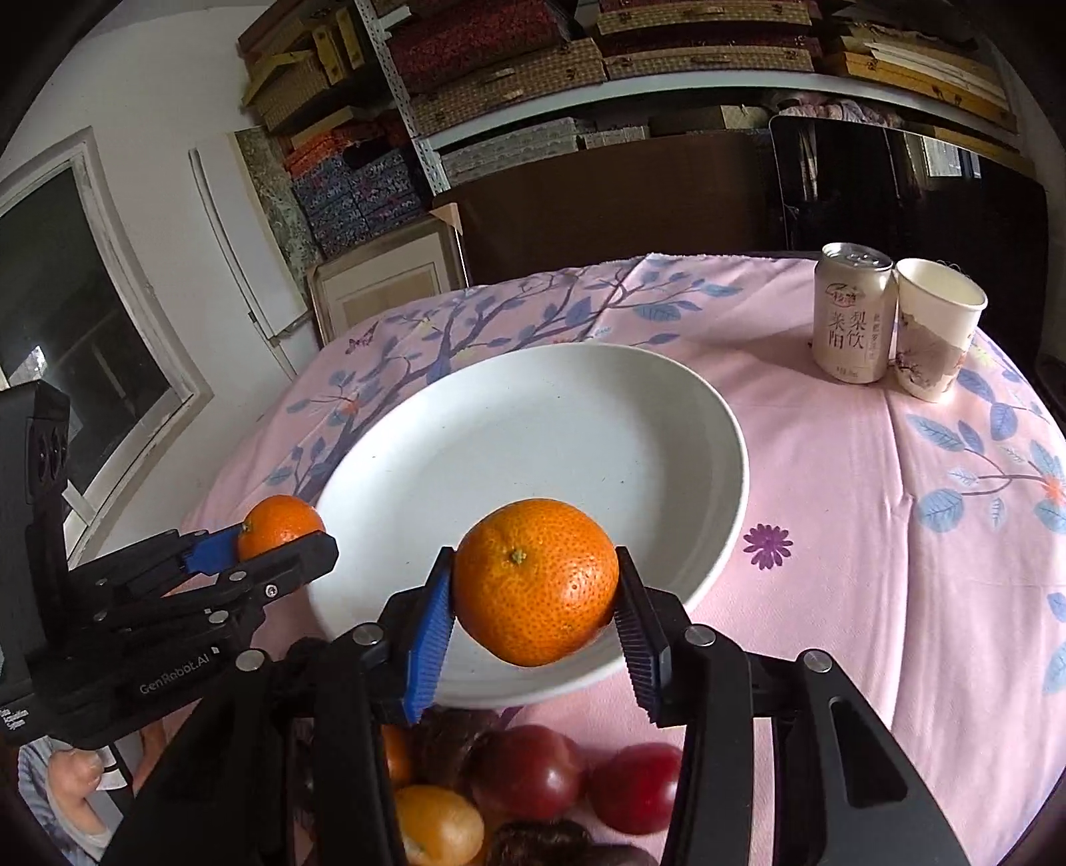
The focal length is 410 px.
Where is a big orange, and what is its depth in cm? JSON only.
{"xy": [534, 578], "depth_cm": 9.5}
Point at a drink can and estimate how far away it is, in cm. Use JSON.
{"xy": [853, 278], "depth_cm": 18.2}
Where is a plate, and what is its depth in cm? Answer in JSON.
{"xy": [612, 431], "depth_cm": 25.8}
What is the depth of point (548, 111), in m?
0.770
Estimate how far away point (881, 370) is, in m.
0.212
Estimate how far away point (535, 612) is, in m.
0.092
